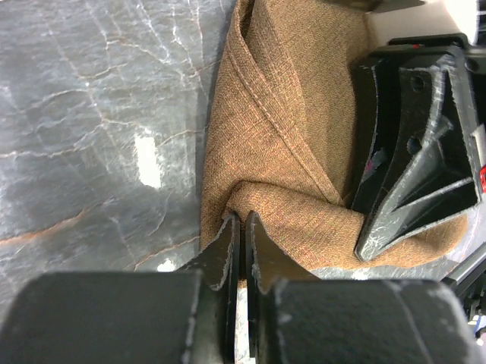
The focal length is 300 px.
- the shared napkin at column 288, row 152 depth estimate: 15 cm
- the shared napkin at column 288, row 152 lateral offset: right 2 cm
